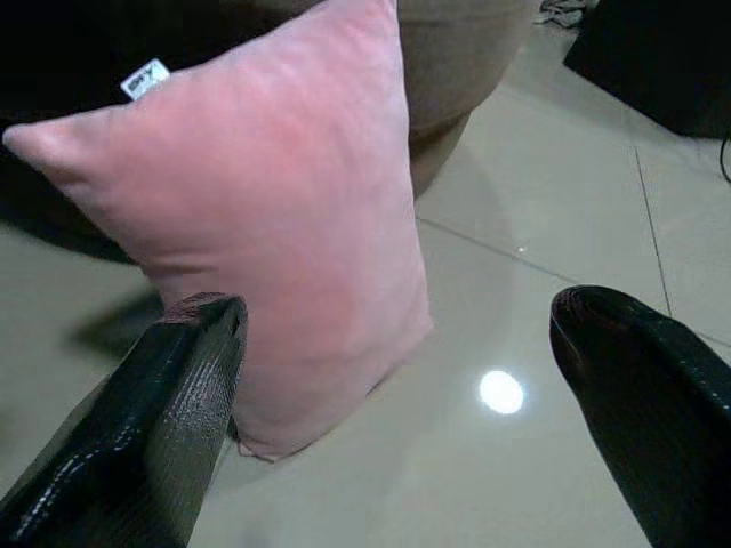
1. What is the true 3D distance from the point at (500, 175) to the point at (636, 405)?
91.4 centimeters
2. What is the true 3D distance from the point at (235, 268) to the point at (42, 364)?
33.4 centimeters
3. What is the true 3D distance from the point at (238, 241) to the point at (185, 140)?
7.2 centimeters
4. I want the one farther from the camera, the point at (238, 241) or the point at (500, 175).
the point at (500, 175)
5. Compared with the point at (403, 460), is the point at (636, 405) closer to the camera? (yes/no)
yes
6. I want to know how far the point at (185, 140) is from the camera.
29.5 centimeters
7. Checking: how far is the point at (235, 268) from my camera right now?
32.4 centimeters
